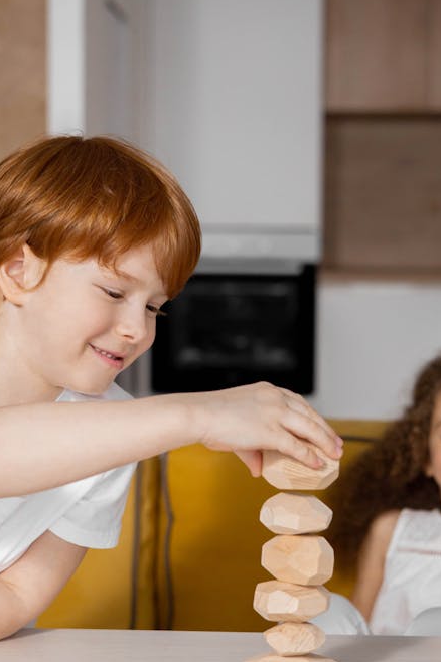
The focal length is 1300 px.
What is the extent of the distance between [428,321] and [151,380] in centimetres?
94

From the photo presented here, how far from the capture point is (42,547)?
1.02m

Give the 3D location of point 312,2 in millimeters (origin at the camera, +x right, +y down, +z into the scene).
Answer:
(309, -1105, 4374)

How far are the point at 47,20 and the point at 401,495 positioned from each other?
6.24ft

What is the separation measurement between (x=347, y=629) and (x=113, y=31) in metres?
2.84

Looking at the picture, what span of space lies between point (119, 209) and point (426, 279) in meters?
3.49

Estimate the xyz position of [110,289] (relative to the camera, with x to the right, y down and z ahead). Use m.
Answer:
(-0.08, -0.03, 0.93)

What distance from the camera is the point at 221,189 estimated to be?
4412 mm

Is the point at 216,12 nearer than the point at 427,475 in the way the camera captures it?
No

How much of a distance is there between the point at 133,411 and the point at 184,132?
3727 millimetres

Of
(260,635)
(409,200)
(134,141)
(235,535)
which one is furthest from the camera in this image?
(409,200)

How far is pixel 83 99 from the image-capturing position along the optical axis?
3.11 m

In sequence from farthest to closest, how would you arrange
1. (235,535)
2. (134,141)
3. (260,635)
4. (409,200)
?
(409,200) > (134,141) > (235,535) > (260,635)

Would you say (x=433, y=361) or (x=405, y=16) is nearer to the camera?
(x=433, y=361)

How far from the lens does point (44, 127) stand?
3.15 metres

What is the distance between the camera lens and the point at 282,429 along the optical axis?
77 cm

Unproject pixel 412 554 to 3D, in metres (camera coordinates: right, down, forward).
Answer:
(0.23, 0.27, 1.54)

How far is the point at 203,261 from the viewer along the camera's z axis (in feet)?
14.3

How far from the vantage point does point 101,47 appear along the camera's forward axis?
345cm

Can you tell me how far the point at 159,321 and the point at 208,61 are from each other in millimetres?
915

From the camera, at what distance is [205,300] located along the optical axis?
427 cm

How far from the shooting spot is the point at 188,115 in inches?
174

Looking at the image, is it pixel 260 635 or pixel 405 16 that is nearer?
pixel 260 635
